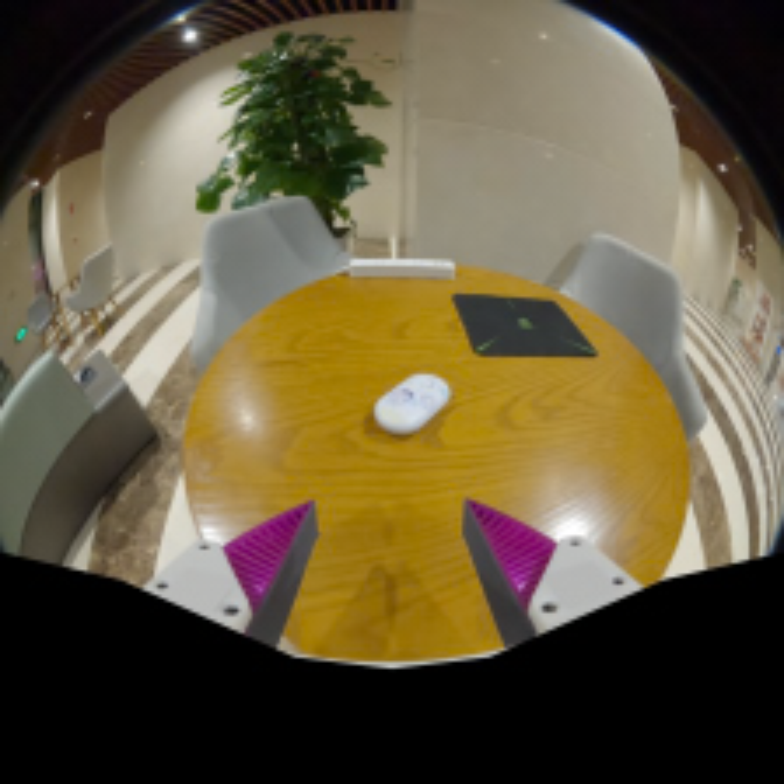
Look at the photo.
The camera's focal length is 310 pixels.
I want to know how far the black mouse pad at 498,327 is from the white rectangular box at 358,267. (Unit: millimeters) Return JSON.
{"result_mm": 338}
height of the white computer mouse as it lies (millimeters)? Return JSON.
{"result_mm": 23}
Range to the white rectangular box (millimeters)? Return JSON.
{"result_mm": 645}
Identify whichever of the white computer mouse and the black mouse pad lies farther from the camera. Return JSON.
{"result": "black mouse pad"}
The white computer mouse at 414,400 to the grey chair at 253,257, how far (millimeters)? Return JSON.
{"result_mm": 1021}
